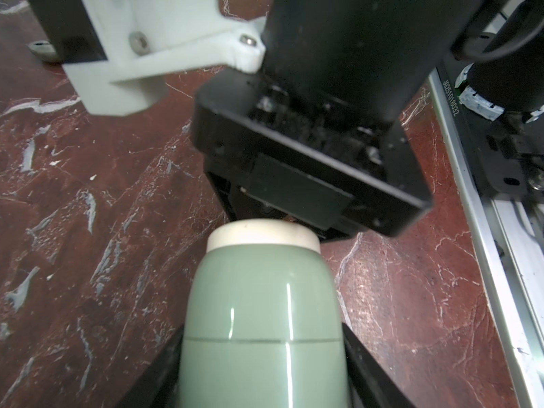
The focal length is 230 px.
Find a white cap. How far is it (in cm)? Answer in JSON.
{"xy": [245, 231], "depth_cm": 7.9}
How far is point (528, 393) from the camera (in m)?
0.127
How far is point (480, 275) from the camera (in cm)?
15.5
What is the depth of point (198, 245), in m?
0.165
